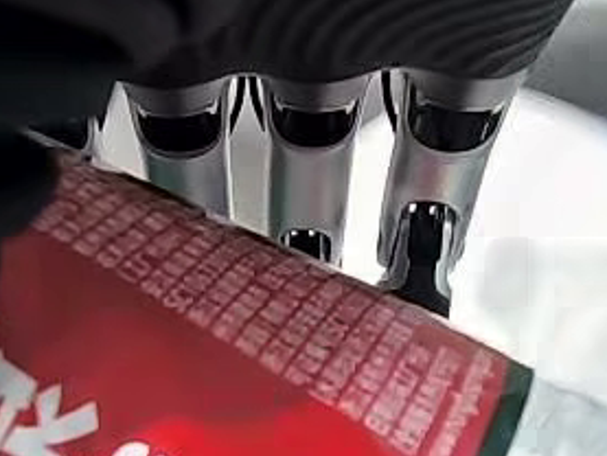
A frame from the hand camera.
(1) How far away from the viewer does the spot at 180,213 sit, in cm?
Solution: The camera is 9.6 centimeters from the spot at 180,213.
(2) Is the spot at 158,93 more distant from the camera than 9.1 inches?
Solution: no
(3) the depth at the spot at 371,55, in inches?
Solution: I'd estimate 3.5 inches.
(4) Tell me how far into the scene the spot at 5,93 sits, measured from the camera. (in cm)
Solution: 5.2 centimeters, roughly.
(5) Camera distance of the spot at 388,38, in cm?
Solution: Approximately 8.4 centimeters.
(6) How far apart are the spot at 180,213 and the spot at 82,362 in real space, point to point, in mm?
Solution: I get 28 millimeters.
